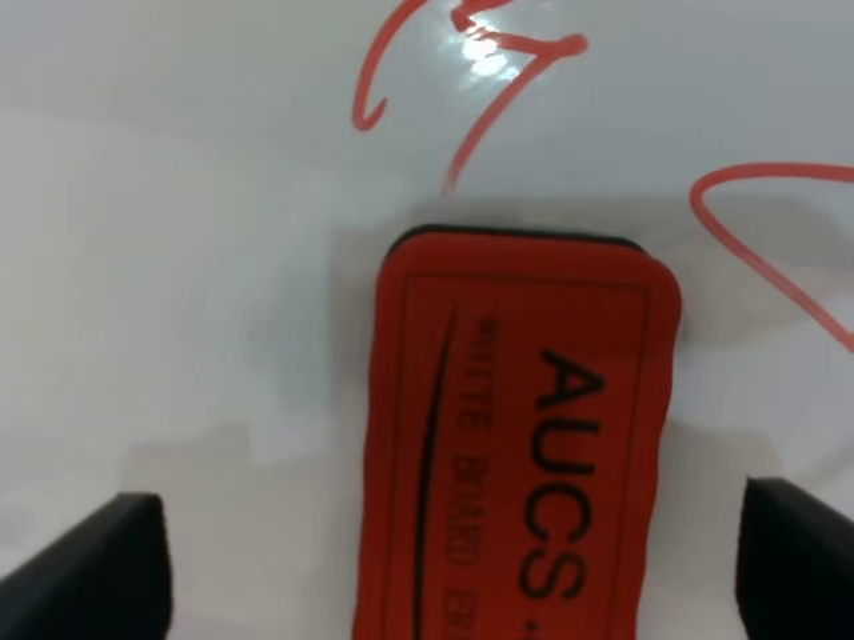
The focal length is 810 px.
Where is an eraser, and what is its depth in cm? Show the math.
Location: (527, 455)
Edge pixels: (367, 431), (659, 452)
Size in pixels = sqrt((659 - 367)**2 + (452 - 431)**2) = 293 px
Actual size ~ 5.8 cm
Depth = focal length * actual size / size in pixels = 810 * 5.8 / 293 = 16.0 cm
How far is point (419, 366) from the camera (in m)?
0.159
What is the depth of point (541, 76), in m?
0.169
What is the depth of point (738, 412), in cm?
18.3
